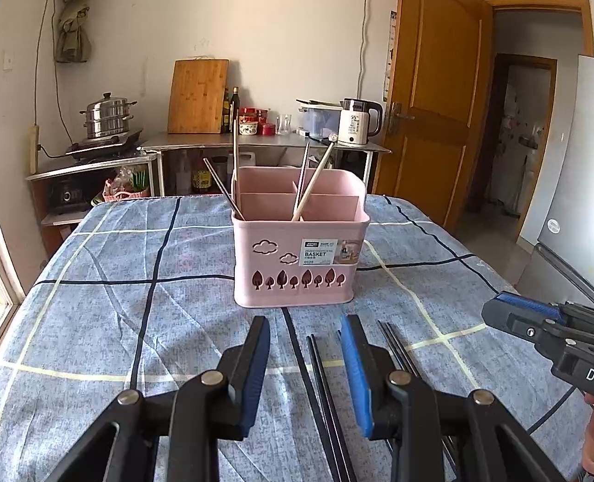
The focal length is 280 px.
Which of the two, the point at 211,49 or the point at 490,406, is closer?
the point at 490,406

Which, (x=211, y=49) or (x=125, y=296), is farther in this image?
(x=211, y=49)

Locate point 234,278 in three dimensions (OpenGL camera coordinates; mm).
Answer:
(-84, -50, -369)

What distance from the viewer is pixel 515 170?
2.905 meters

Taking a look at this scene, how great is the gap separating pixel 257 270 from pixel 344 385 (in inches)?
5.93

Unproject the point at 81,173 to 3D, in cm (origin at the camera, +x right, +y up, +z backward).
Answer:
(-107.8, 35.0, -108.9)

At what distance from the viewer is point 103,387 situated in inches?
7.53

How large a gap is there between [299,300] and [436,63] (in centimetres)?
162.9

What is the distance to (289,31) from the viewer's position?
4.351 feet

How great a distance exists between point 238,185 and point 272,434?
247 millimetres

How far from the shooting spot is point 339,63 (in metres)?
1.486

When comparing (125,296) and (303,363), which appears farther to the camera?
(125,296)

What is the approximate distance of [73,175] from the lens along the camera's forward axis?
3.516ft

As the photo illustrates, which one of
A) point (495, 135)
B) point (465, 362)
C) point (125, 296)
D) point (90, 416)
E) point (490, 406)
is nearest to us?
point (490, 406)

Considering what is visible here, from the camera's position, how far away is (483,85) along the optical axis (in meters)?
1.367

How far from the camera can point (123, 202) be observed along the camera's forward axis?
0.558 metres

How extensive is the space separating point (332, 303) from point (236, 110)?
1.435m

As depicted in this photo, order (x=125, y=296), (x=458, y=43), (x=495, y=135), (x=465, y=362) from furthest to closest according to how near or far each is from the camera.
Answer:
(x=495, y=135) > (x=458, y=43) > (x=125, y=296) > (x=465, y=362)

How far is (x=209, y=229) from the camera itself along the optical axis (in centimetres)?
47.7

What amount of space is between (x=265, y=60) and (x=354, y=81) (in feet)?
1.864

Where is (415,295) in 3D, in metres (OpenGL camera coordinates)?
(0.157, -0.072, -0.350)

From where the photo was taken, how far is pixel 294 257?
0.304 metres

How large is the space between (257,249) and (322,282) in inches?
3.50
